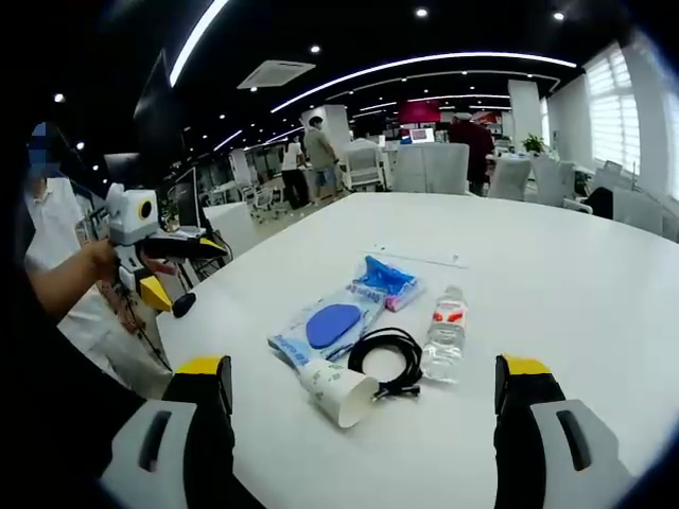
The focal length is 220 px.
Depth reading at the spot at pixel (206, 362)? A rough figure will do.
=> About 8 centimetres.
What's the distance between the spot at pixel (342, 344) and the spot at pixel (206, 362)? A rough figure will do.
=> About 29 centimetres.
Which is more close to camera, the spot at pixel (384, 273) or the spot at pixel (494, 313)?
=> The spot at pixel (494, 313).
